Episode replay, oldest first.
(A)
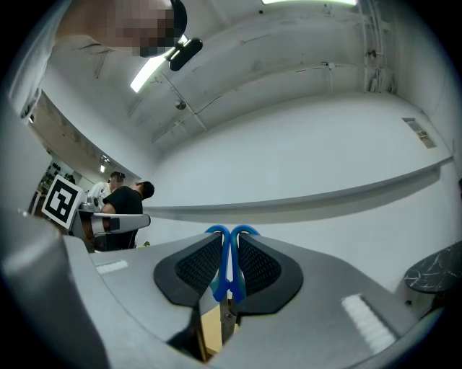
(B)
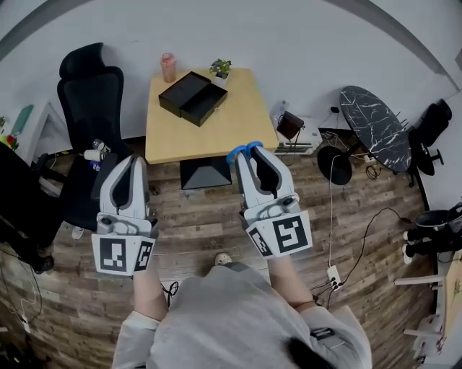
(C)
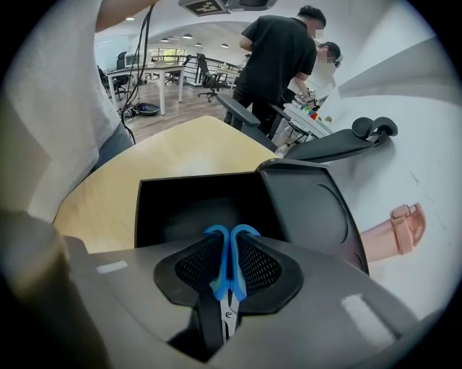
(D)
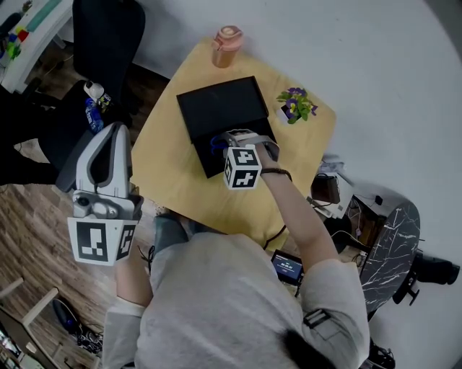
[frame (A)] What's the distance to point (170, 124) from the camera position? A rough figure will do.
roughly 2.1 m
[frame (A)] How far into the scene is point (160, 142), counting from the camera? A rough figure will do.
roughly 2.4 m
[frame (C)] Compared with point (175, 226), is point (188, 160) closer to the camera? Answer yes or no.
no
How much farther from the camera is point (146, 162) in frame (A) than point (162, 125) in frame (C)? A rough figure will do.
0.9 m
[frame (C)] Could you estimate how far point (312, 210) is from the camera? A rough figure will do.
roughly 0.1 m
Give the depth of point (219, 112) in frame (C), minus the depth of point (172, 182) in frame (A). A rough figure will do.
0.5 m
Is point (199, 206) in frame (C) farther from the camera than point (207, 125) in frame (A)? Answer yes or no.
no
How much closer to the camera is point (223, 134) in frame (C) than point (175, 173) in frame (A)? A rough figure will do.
1.5 m
